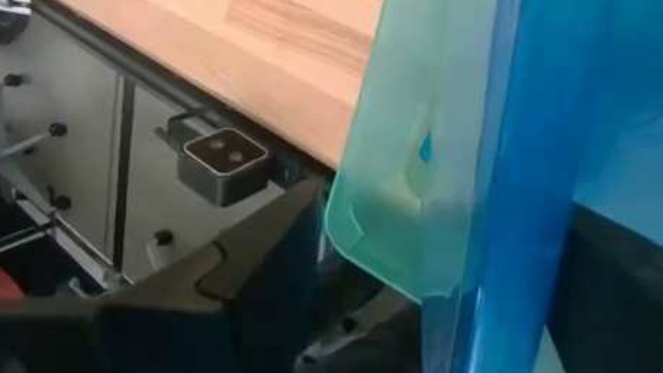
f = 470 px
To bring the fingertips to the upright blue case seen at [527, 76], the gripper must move 1.3 cm to the right, 3.5 cm up and 2.2 cm back.
